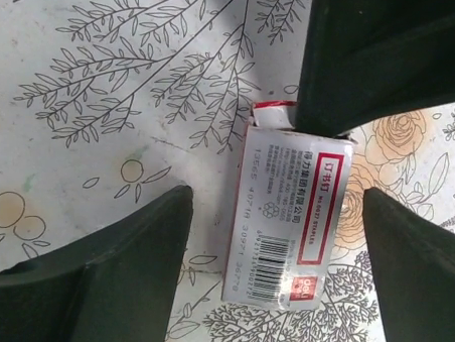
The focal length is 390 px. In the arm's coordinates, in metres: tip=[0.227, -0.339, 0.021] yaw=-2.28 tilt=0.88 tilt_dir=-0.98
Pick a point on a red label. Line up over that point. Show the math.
Red label: pixel (304, 286)
Going straight down, the gripper lands at: (275, 194)
Offset right in the picture ≈ 0.007 m
Offset up in the picture ≈ -0.031 m
Picture right, in the arm's axes = (cos(yaw), sin(yaw)) = (cos(-2.28), sin(-2.28)) = (-0.651, -0.759)
Picture up, in the arm's axes = (-sin(yaw), cos(yaw)) = (0.759, -0.651)
Move = offset right × picture right + offset up × picture up = 0.007 × (-0.651, -0.759) + (-0.031) × (0.759, -0.651) = (-0.028, 0.015) m
New position = tip + move = (0.227, -0.339) + (-0.028, 0.015) = (0.199, -0.324) m
Distance to move = √((-0.028)² + 0.015²) = 0.032 m
Lined up before moving (within 0.02 m)? 0.032 ≥ 0.02, so no
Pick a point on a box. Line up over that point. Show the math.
Box: pixel (295, 173)
Going straight down, the gripper lands at: (275, 194)
Offset right in the picture ≈ 0.002 m
Offset up in the picture ≈ 0.010 m
Picture right, in the arm's axes = (cos(yaw), sin(yaw)) = (cos(-2.28), sin(-2.28)) = (-0.651, -0.759)
Picture up, in the arm's axes = (-sin(yaw), cos(yaw)) = (0.759, -0.651)
Move = offset right × picture right + offset up × picture up = 0.002 × (-0.651, -0.759) + 0.010 × (0.759, -0.651) = (0.006, -0.008) m
New position = tip + move = (0.227, -0.339) + (0.006, -0.008) = (0.233, -0.347) m
Distance to move = √(0.006² + (-0.008)²) = 0.010 m
Lined up before moving (within 0.02 m)? 0.010 < 0.02, so yes
